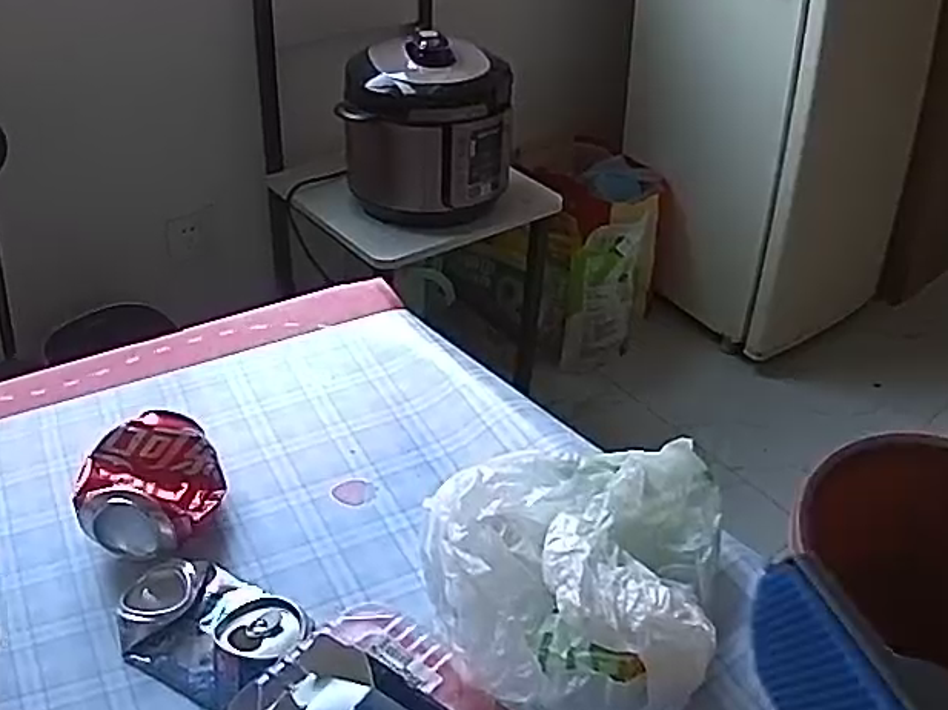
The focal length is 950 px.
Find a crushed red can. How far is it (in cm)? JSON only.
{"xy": [151, 501], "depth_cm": 56.6}
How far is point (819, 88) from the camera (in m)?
1.536
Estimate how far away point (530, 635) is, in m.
0.472
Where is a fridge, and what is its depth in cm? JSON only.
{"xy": [801, 14], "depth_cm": 149.2}
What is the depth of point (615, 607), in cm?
45.1
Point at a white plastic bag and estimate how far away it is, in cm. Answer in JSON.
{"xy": [570, 575], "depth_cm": 46.7}
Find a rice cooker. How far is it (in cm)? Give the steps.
Position in the image: (427, 122)
Edge pixels: (424, 26), (424, 226)
Size in pixels = 226 - 26 = 200 px
Actual size ≈ 32.1 cm
Depth = focal length × actual size / size in pixels = 950 × 32.1 / 200 = 152.5 cm
